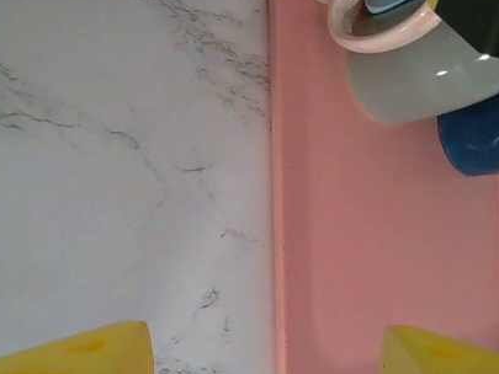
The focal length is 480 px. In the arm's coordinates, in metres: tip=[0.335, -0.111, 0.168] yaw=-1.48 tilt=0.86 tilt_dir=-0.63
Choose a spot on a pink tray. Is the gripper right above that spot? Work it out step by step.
Pink tray: at (389, 238)
Spot straight below the gripper: (63, 284)
Gap right in the image ≈ 0.222 m
Gap up in the image ≈ 0.025 m
Image right, in the arm's axes = (cos(yaw), sin(yaw)) = (cos(-1.48), sin(-1.48)) = (0.091, -0.996)
Image up, in the arm's axes = (-sin(yaw), cos(yaw)) = (0.996, 0.091)
Move = gap right * image right + gap up * image up = 0.222 * (0.091, -0.996) + 0.025 * (0.996, 0.091) = (0.045, -0.219) m
Goal = tip + move = (0.335, -0.111) + (0.045, -0.219) = (0.380, -0.330) m
Length of the move = sqrt(0.045^2 + (-0.219)^2) = 0.224 m
Lined up (within 0.02 m)? 0.224 >= 0.02, so no
